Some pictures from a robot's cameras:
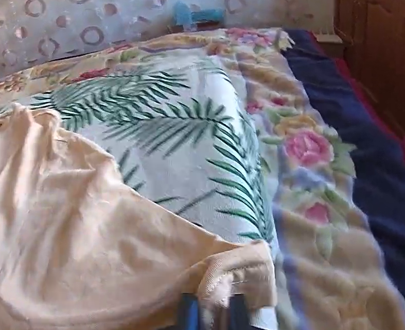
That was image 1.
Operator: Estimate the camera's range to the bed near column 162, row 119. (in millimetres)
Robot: 264 millimetres
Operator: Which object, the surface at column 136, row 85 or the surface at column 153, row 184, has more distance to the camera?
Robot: the surface at column 136, row 85
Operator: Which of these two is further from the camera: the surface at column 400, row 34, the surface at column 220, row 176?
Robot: the surface at column 400, row 34
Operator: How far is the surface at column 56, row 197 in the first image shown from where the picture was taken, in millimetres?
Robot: 203 millimetres
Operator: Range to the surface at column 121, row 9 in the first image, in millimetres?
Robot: 1779 millimetres
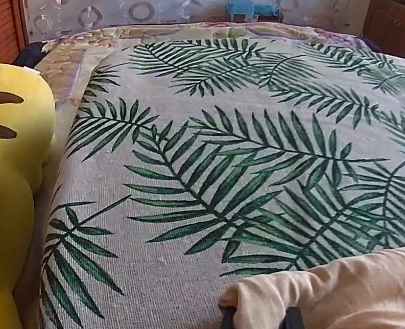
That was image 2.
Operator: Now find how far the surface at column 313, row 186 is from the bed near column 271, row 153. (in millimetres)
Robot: 38 millimetres
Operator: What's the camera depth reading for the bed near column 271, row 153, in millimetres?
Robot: 205 millimetres
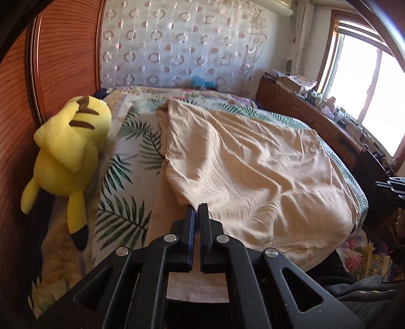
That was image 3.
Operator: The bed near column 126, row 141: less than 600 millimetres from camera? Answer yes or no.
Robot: yes
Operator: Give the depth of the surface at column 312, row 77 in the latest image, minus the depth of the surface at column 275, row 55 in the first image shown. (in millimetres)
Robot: 369 millimetres
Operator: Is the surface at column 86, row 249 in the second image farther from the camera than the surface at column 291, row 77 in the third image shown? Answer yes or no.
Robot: no
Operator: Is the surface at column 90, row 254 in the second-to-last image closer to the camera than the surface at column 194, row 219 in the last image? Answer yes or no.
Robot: no
